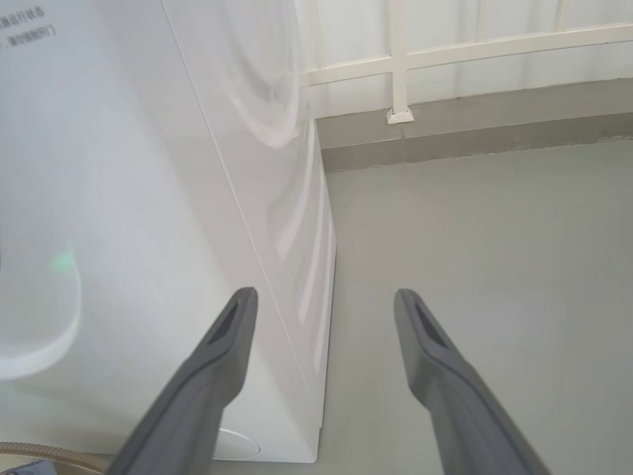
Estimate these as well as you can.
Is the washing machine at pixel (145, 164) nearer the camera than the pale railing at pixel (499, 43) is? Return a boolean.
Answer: True
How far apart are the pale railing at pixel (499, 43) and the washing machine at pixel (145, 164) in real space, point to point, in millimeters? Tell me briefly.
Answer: 1046 millimeters
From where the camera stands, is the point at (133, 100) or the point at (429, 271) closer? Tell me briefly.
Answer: Going with the point at (133, 100).
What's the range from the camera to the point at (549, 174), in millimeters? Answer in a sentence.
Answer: It's 824 millimeters away.
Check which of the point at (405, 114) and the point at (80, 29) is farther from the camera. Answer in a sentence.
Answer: The point at (405, 114) is the more distant one.
